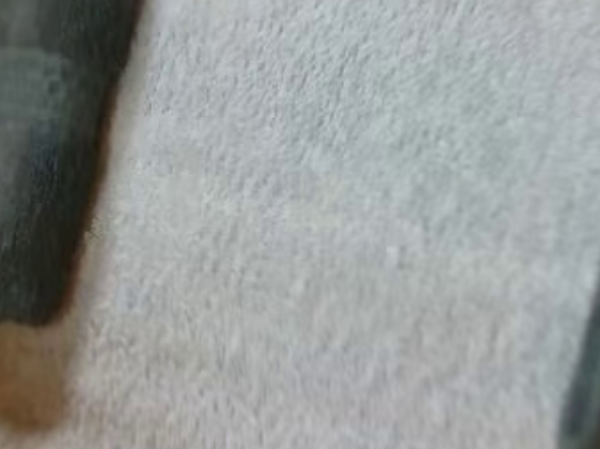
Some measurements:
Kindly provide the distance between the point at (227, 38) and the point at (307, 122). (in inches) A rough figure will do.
It's about 2 in.

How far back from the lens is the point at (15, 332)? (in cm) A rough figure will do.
About 40 cm.

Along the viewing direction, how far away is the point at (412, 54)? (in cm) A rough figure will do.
Roughly 31 cm from the viewpoint.

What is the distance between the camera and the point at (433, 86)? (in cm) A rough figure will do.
31 cm from the camera.

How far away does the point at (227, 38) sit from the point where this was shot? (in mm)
Maybe 357 mm.

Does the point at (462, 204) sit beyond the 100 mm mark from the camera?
Yes.

